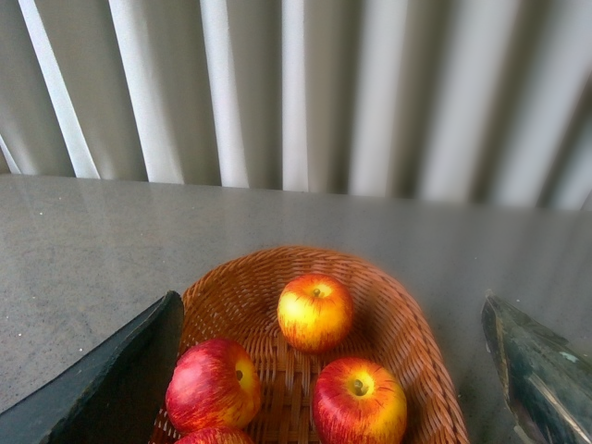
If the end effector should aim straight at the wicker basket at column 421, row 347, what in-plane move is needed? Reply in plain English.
Roughly 9.6 cm to the right and 16.8 cm down.
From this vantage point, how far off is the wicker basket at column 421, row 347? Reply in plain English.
30.4 cm.
